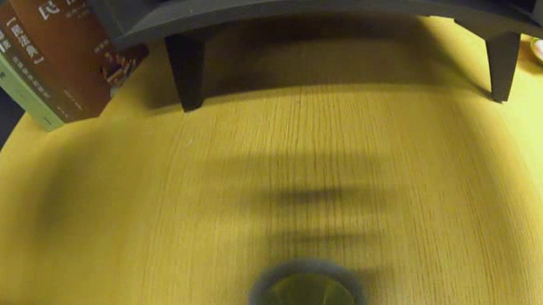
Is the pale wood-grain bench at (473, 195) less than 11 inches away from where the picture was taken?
yes
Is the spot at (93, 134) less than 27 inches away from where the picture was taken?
yes
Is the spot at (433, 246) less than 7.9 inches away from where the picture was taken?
yes
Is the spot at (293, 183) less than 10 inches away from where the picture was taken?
yes
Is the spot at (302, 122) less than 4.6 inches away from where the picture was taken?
no
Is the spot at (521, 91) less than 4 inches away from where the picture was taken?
no
